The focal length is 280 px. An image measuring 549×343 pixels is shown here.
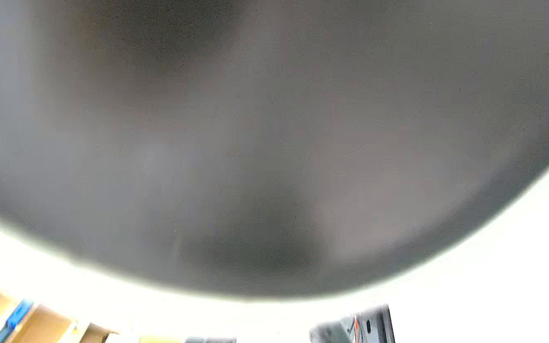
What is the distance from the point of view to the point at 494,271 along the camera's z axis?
0.29m

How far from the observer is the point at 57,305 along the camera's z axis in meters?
0.07

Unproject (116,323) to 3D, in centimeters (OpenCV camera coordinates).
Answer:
(-3.6, 3.2, 6.4)

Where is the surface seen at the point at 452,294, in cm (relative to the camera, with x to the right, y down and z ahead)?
(19.2, 12.4, 31.9)

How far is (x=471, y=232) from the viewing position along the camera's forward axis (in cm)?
8.1

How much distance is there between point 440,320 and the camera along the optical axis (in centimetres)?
31.8

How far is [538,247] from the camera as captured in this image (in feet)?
0.88

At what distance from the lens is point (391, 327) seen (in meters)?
0.37

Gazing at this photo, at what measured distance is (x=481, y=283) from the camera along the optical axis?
0.30 metres

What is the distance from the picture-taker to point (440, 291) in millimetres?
332

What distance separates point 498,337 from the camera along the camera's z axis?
0.27m
